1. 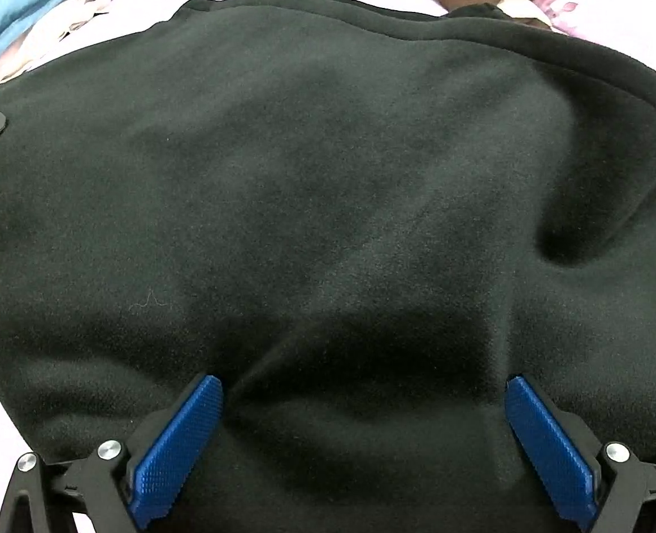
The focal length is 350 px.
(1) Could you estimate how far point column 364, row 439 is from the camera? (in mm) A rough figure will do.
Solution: 101
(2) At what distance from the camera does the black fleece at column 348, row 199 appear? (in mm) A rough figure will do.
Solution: 131
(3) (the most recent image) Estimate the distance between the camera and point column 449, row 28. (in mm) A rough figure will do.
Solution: 158
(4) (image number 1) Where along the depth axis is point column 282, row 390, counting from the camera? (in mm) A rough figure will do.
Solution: 112
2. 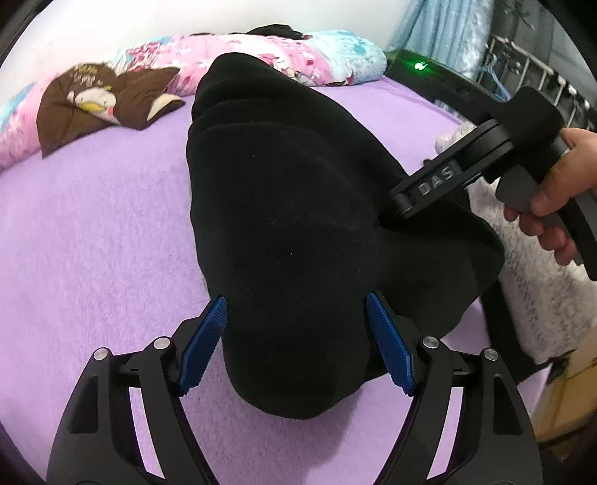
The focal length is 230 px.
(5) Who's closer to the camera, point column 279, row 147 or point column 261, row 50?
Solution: point column 279, row 147
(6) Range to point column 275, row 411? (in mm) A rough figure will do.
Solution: 107
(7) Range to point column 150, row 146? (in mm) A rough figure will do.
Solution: 325
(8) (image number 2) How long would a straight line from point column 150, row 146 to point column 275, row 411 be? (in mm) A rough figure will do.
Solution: 427
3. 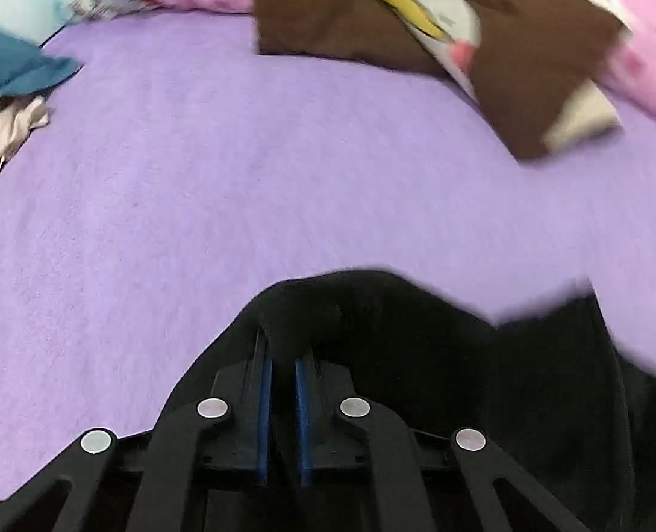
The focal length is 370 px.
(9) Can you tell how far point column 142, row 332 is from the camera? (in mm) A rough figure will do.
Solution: 239
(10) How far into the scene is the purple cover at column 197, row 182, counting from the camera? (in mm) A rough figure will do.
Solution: 302
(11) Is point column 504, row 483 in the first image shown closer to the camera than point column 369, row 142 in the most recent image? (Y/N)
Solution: Y
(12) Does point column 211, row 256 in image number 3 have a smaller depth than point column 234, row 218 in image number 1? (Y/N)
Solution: N
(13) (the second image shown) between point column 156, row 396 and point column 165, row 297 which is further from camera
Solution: point column 165, row 297
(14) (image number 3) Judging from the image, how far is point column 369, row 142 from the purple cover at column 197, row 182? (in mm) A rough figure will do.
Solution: 152
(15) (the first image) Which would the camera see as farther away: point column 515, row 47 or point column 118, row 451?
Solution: point column 515, row 47
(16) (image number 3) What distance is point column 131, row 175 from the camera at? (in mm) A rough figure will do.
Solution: 319
